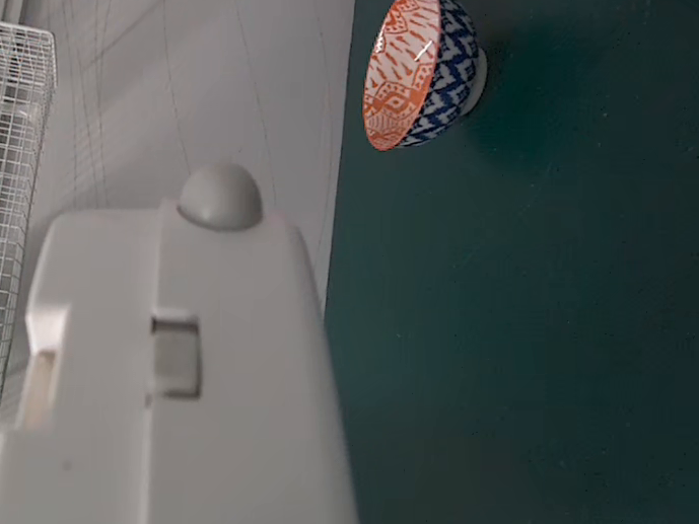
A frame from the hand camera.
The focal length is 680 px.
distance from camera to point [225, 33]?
The depth is 0.76 m.
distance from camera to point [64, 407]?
The depth is 0.07 m.
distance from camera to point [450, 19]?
The depth is 0.47 m.
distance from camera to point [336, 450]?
The depth is 0.07 m.
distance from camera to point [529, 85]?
The depth is 0.47 m.
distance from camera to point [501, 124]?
The depth is 0.49 m.
